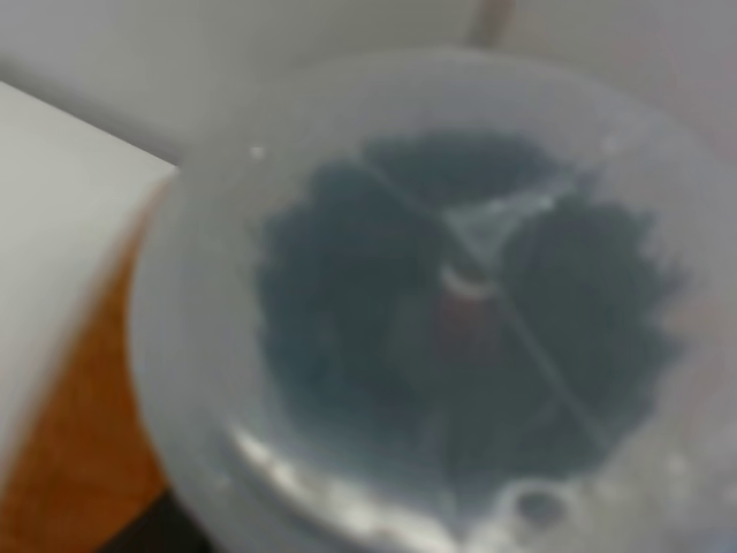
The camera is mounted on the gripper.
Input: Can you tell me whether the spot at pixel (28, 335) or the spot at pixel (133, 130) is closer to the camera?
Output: spot at pixel (28, 335)
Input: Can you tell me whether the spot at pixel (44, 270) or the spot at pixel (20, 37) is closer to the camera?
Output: spot at pixel (44, 270)
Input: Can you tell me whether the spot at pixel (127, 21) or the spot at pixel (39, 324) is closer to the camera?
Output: spot at pixel (39, 324)
